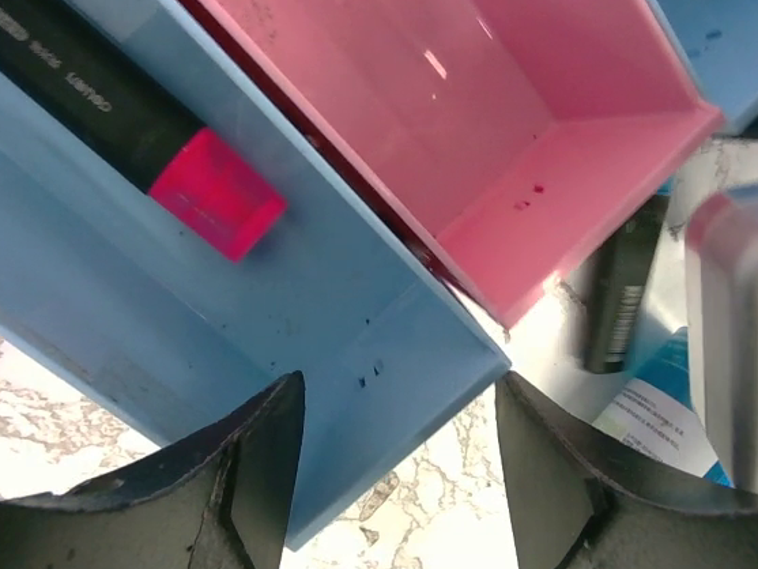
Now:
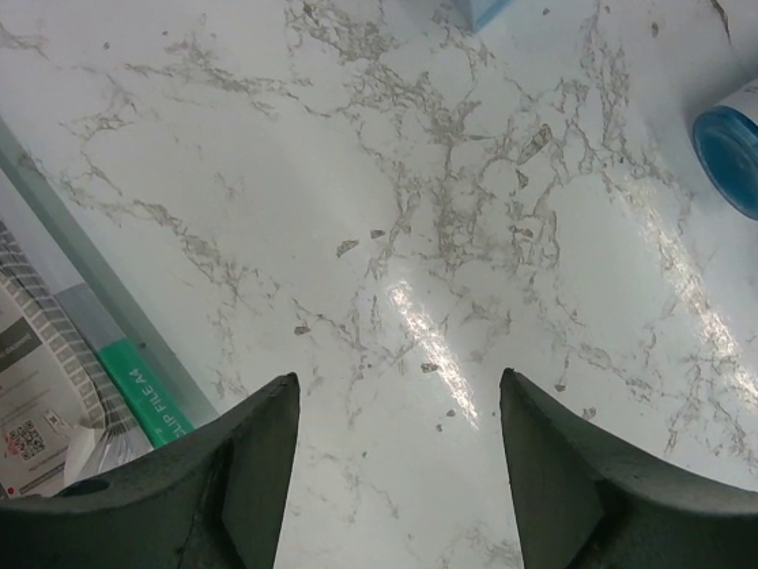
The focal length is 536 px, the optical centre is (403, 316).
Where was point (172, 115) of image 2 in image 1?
out of view
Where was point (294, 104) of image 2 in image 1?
out of view
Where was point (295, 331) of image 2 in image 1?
out of view
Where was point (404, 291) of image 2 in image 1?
out of view
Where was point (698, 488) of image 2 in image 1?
on the gripper
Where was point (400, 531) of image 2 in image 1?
out of view
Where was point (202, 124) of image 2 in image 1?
out of view
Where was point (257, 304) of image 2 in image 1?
out of view
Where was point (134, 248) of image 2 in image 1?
out of view
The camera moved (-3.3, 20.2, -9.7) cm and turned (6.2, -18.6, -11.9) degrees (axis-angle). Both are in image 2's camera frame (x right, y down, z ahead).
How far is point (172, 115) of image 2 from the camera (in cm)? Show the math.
In image 1: out of view, so can't triangulate
Estimated depth ~ 33.0 cm
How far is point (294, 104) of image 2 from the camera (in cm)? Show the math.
In image 1: out of view, so can't triangulate
Estimated depth ~ 31.9 cm
